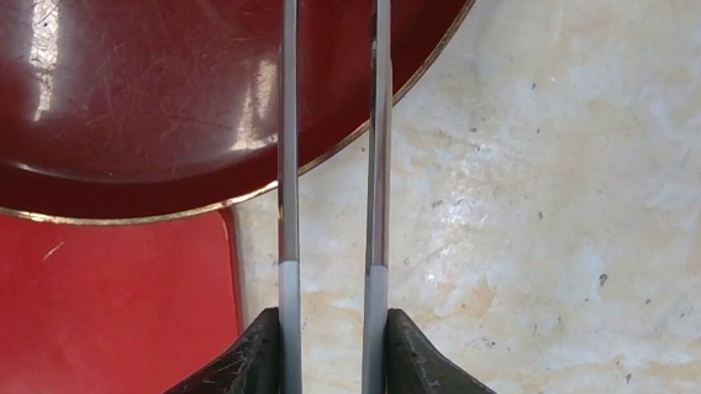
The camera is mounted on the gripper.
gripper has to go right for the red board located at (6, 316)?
No
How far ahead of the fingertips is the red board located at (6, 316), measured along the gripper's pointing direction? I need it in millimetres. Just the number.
45
